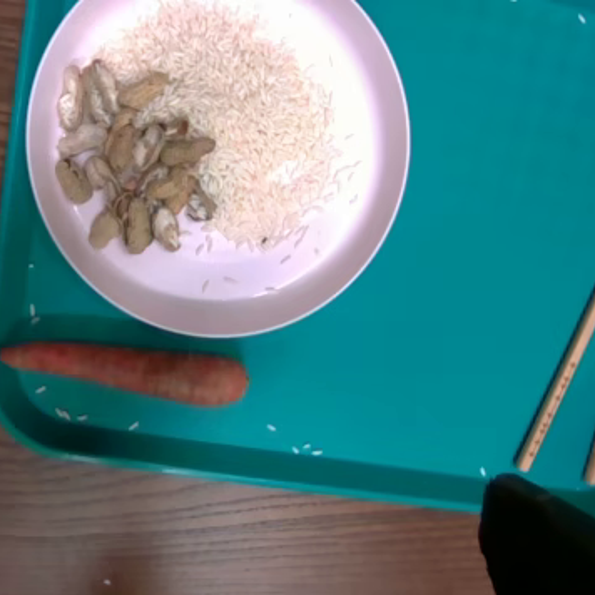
L/R offset to the teal tray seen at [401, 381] from the tips in meters? 0.100 metres to the right
How far does the camera sit from the teal tray in meters? around 0.318 metres
With a tolerance of 0.03 metres, is the gripper pointed at the white plate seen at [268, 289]? Yes or no? no
